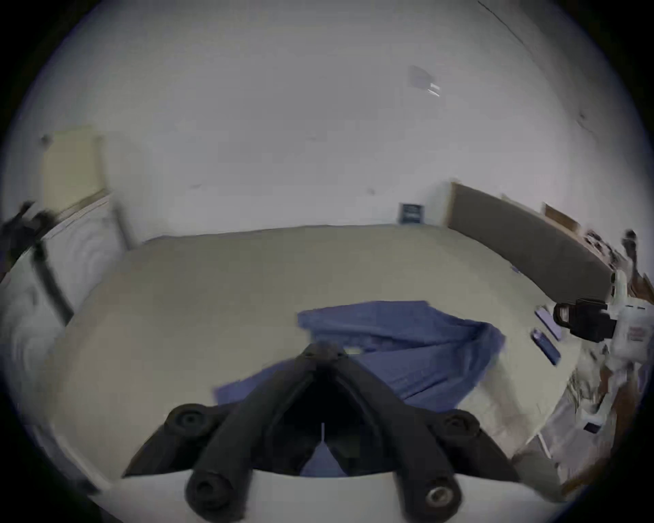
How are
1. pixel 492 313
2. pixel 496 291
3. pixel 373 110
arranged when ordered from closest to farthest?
1. pixel 492 313
2. pixel 496 291
3. pixel 373 110

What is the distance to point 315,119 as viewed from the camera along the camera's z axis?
2.642 feet

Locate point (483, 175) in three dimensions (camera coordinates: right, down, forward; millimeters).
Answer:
(1263, -703, 1124)

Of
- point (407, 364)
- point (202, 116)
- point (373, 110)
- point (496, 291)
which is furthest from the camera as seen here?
point (373, 110)

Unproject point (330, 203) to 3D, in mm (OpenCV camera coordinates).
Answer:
(18, -327, 1043)

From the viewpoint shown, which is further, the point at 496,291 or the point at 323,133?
the point at 323,133

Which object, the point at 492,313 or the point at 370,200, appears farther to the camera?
the point at 370,200

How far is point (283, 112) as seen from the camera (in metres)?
0.755

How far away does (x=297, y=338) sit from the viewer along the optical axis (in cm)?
41.0

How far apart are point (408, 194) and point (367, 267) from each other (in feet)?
2.394

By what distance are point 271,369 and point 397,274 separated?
20.03 inches

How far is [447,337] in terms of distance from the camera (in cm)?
39.2

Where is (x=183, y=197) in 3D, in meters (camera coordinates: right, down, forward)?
(-0.798, -0.360, 0.837)

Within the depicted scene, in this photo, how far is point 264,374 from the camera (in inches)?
12.79

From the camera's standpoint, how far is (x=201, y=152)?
75.2 cm

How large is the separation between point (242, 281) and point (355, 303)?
360mm

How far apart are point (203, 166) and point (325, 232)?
74.7cm

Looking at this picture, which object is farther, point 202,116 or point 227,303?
point 202,116

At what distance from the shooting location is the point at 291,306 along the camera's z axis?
1.639 ft

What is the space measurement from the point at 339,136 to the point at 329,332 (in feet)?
3.077

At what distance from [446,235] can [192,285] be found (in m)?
1.272

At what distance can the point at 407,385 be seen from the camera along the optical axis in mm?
288

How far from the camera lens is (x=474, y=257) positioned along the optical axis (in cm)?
77.0
